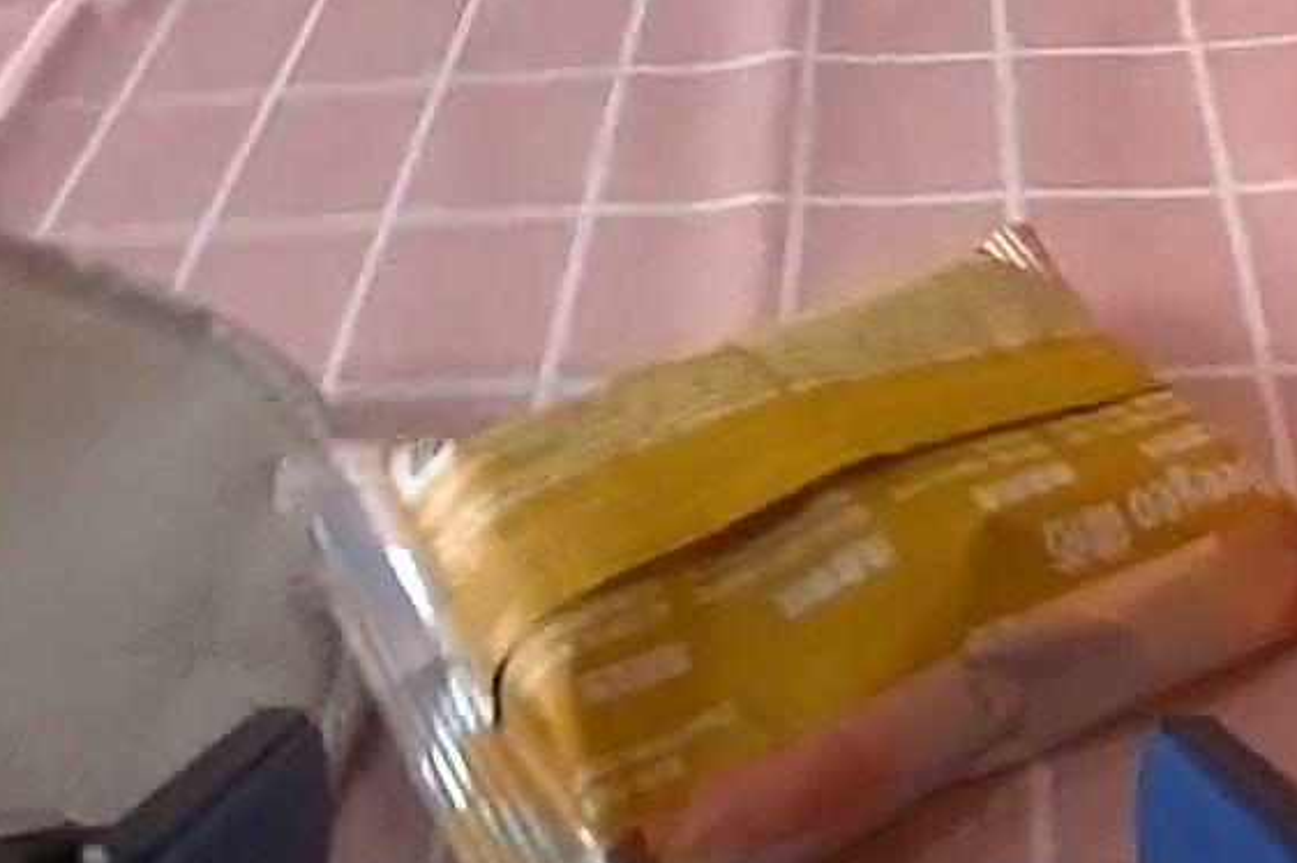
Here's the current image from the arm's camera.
In the real world, how wide is the yellow-orange snack packet? I need it in cm.
=> 6.0 centimeters.
Along its longest axis, how long is the yellow-orange snack packet? I need it in cm.
=> 10.8 centimeters.
